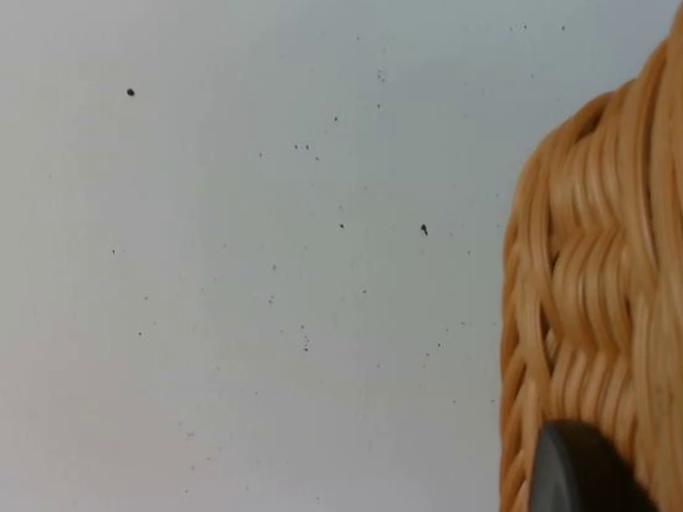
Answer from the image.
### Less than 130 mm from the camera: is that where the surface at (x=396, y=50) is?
no

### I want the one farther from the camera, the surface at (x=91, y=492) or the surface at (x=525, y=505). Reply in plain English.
Of the surface at (x=91, y=492) and the surface at (x=525, y=505), the camera is farther from the surface at (x=91, y=492).

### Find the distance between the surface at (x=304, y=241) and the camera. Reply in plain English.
The depth at the surface at (x=304, y=241) is 266 mm.

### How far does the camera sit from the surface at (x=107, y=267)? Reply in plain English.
The surface at (x=107, y=267) is at a depth of 243 mm.

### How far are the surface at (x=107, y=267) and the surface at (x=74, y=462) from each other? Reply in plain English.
The direct distance between the surface at (x=107, y=267) and the surface at (x=74, y=462) works out to 61 mm.

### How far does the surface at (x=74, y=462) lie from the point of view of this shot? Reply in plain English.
The distance between the camera and the surface at (x=74, y=462) comes out to 236 mm.

